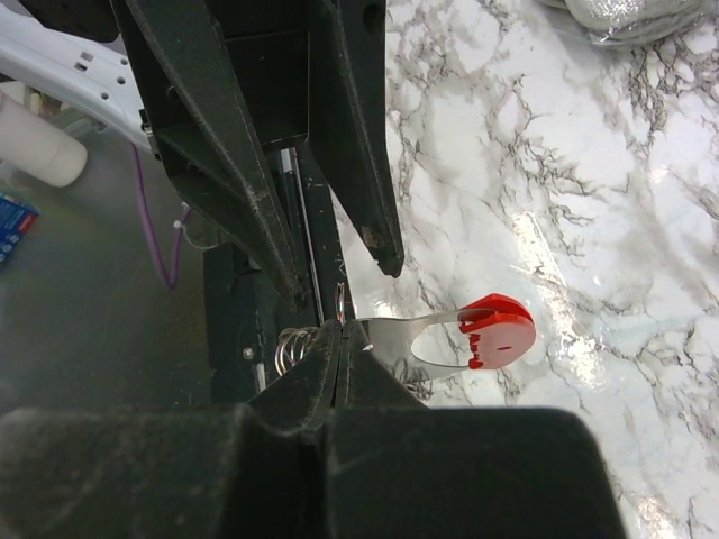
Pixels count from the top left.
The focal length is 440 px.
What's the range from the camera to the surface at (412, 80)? 481 mm
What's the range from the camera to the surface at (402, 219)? 426 mm
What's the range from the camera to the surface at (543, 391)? 330 mm
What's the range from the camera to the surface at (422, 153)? 443 mm
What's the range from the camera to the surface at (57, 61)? 345 mm
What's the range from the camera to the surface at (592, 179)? 371 mm
